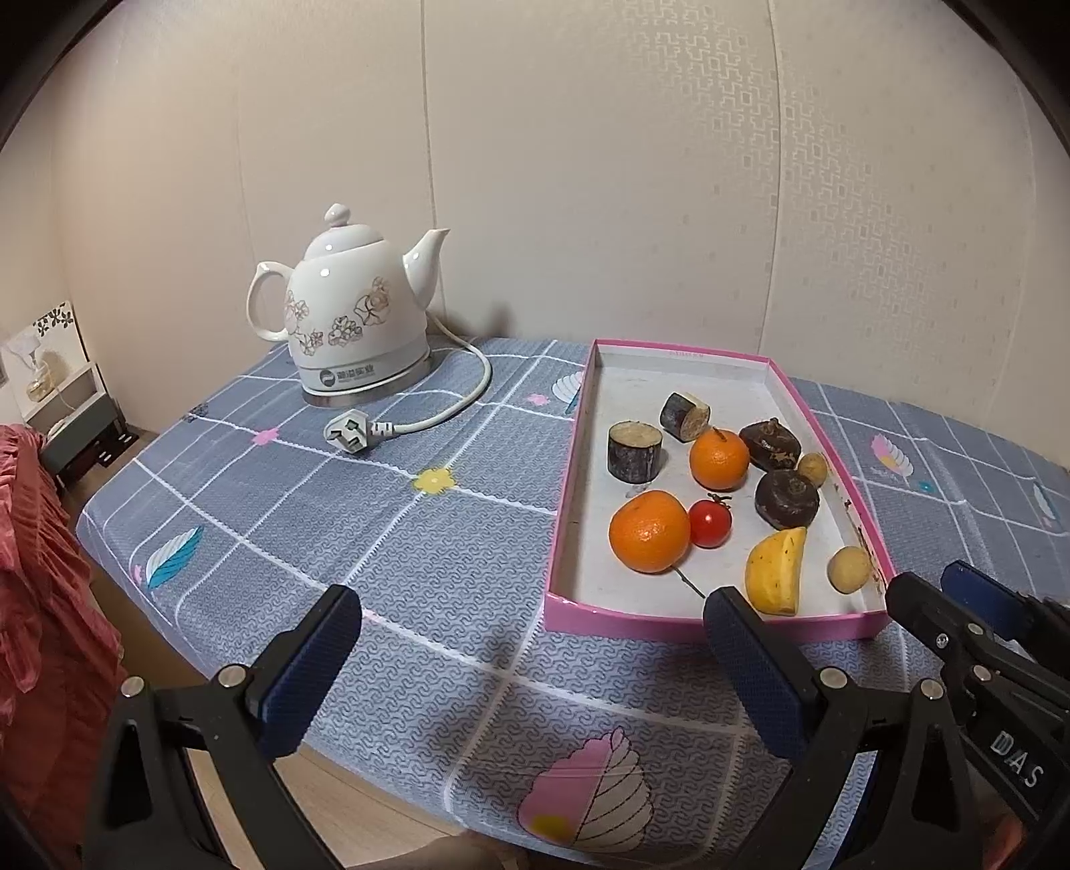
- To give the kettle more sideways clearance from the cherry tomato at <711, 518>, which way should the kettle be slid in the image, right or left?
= left
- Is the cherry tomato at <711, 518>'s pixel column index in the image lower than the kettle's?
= no
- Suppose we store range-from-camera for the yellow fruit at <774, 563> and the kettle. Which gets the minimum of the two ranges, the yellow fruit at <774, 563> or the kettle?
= the yellow fruit
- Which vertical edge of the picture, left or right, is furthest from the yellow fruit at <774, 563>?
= left
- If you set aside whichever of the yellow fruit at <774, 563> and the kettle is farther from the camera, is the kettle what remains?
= no
